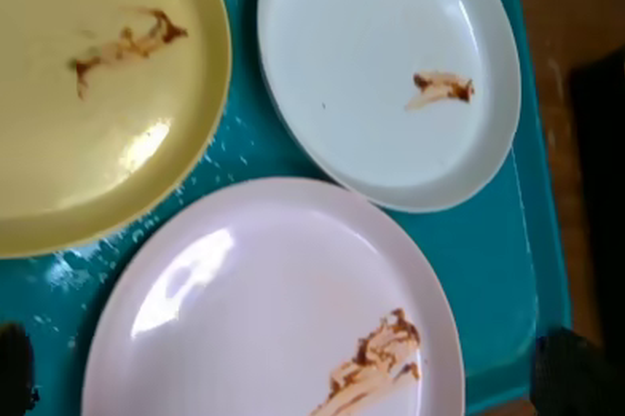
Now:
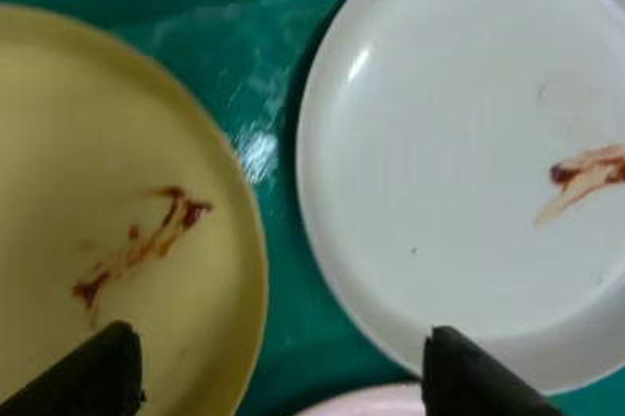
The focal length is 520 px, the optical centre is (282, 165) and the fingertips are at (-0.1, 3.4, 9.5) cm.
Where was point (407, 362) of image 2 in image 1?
[328, 171]
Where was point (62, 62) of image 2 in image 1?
out of view
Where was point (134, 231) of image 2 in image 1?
[127, 33]
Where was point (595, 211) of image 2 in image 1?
[441, 114]
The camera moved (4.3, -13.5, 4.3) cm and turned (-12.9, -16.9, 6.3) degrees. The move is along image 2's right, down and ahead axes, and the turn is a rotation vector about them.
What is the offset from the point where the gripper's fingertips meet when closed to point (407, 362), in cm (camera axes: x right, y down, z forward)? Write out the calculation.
Match in image 1: (328, 171)
Lens distortion: small
Corrected for the turn = (328, 171) rotated by (12.9, 16.9, -6.3) degrees = (489, 33)
Parallax in y = 33 − 362 = -329 px
Pixels from centre = 33 − 165 = -132 px
Depth = (focal length × move down − pixels from centre × move ahead) ÷ parallax = (520 × (-13.5) − (-132) × 4.3) ÷ (-329) = (-7020 − (-567.6)) ÷ (-329) = -6452.4 ÷ (-329) = 19.6 cm
Right of the camera = (x − centre x) × depth ÷ focal length = (407 − 282) × 19.6 ÷ 520 = 4.7 cm
Down from the camera = (y − centre y) × depth ÷ focal length = (362 − 165) × 19.6 ÷ 520 = 7.4 cm
Offset = (right, down, depth) − fingertips = (4.7, 7.4, 19.6) − (-0.1, 3.4, 9.5) = (4.8, 4.0, 10.1) cm
Would the fingertips close on that exact spot? no
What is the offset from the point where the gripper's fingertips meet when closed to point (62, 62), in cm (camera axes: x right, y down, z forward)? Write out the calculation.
Match in image 1: out of view, so can't triangulate
Depth ≈ 18.1 cm
Right of the camera = (x − centre x) × depth ÷ focal length = (62 − 282) × 18.1 ÷ 520 = -7.7 cm
Down from the camera = (y − centre y) × depth ÷ focal length = (62 − 165) × 18.1 ÷ 520 = -3.6 cm
Offset = (right, down, depth) − fingertips = (-7.7, -3.6, 18.1) − (-0.1, 3.4, 9.5) = (-7.6, -7.0, 8.6) cm
Would the fingertips close on that exact spot? no
